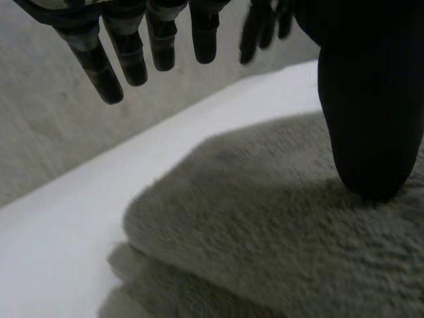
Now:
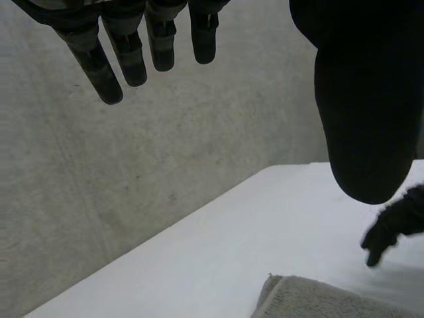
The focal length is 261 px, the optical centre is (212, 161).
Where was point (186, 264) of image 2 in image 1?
[127, 166]
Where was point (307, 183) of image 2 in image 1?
[278, 82]
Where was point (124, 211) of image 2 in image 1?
[63, 122]
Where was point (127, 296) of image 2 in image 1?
[57, 202]
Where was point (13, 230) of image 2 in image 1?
out of view
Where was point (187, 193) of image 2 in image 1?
[143, 105]
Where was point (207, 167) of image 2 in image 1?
[165, 76]
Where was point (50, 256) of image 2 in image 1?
out of view
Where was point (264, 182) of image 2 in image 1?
[232, 91]
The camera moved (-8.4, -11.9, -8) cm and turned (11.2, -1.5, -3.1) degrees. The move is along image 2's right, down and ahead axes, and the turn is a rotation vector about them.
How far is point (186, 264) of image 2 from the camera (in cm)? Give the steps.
Match in image 1: (127, 166)
Lens distortion: small
Without the rotation = (127, 166) rotated by (-11.2, 1.5, 3.1) degrees = (131, 213)
Disparity in x = 131 - 186 = -55 px
Pixels from centre = 131 - 212 = -81 px
Depth = (focal length · move right - pixels from centre · move ahead) / disparity = (261 · (-8.4) - (-81) · (-8)) / (-55) = (-2192.4 - 648) / (-55) = -2840.4 / (-55) = 51.6 cm
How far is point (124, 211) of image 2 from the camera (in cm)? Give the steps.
Match in image 1: (63, 122)
Lens distortion: small
Without the rotation = (63, 122) rotated by (-11.2, 1.5, 3.1) degrees = (75, 166)
Disparity in x = 75 - 124 = -49 px
Pixels from centre = 75 - 212 = -137 px
Depth = (focal length · move right - pixels from centre · move ahead) / disparity = (261 · (-8.4) - (-137) · (-8)) / (-49) = (-2192.4 - 1096) / (-49) = -3288.4 / (-49) = 67.1 cm
